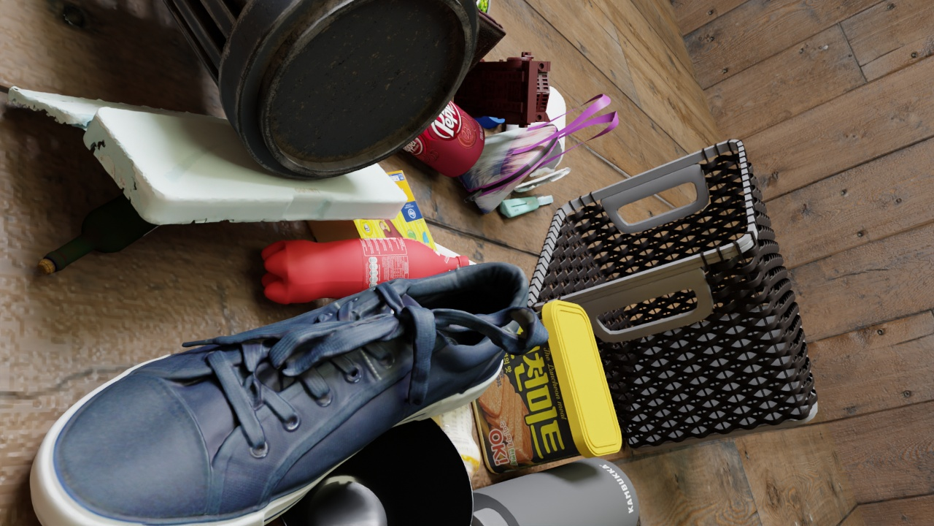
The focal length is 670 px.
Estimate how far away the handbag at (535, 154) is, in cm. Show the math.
Edges: (466, 190), (606, 95)
Real size ≈ 17.9 cm
Size in the image = √((606 - 466)² + (190 - 95)²) = 169 px
Distance = focal length · real size / size in the image = 670 · 17.9 / 169 = 71.0 cm
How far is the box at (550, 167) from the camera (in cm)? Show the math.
Edges: (549, 86), (561, 178)
Real size ≈ 11.4 cm
Size in the image = √((561 - 549)² + (178 - 86)²) = 93 px
Distance = focal length · real size / size in the image = 670 · 11.4 / 93 = 82.1 cm
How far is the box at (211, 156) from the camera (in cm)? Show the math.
Edges: (8, 93), (404, 201)
Real size ≈ 24.3 cm
Size in the image = √((404 - 8)² + (201 - 93)²) = 410 px
Distance = focal length · real size / size in the image = 670 · 24.3 / 410 = 39.7 cm
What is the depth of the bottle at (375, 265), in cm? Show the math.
Edges: (264, 267), (471, 263)
Real size ≈ 14.2 cm
Size in the image = √((471 - 264)² + (267 - 263)²) = 207 px
Distance = focal length · real size / size in the image = 670 · 14.2 / 207 = 46.0 cm
